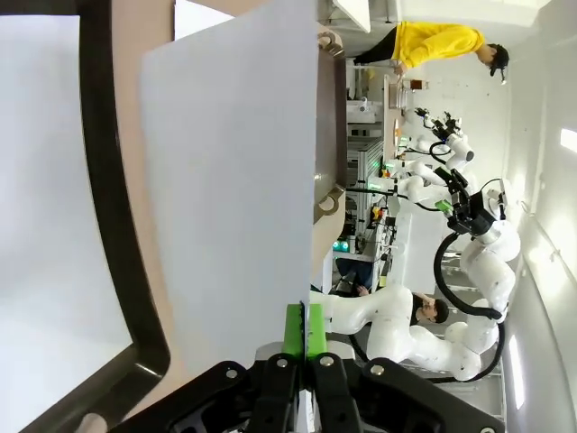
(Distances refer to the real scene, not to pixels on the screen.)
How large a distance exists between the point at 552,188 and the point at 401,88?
2.24 metres

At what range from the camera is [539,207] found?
125.42 inches

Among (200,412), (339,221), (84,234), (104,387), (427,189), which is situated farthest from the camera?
(427,189)

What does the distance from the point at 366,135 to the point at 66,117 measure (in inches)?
106.43

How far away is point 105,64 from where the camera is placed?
0.19 meters

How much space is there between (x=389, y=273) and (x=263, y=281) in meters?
2.47

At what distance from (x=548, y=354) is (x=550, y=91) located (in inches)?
115.63

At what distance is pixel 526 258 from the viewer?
137.53 inches

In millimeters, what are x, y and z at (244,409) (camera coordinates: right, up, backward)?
(-16, -59, -97)

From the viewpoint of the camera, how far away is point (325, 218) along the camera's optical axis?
2.785 feet

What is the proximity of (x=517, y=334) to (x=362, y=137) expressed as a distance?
3.24 meters

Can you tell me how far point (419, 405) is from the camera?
0.08 m

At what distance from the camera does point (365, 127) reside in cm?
279.9

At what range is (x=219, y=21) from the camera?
0.34 metres

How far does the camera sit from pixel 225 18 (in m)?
0.35

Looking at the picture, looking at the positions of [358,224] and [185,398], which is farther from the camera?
[358,224]

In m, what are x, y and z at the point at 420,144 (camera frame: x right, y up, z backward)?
(1.734, 1.180, -4.076)

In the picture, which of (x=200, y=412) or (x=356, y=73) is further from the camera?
(x=356, y=73)

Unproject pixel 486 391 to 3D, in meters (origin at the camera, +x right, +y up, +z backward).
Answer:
(2.573, -2.128, -3.415)

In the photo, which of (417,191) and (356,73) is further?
(356,73)

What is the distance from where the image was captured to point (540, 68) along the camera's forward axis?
9.279ft

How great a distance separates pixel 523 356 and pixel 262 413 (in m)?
4.36

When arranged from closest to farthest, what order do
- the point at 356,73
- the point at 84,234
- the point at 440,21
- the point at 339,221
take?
the point at 84,234, the point at 339,221, the point at 440,21, the point at 356,73
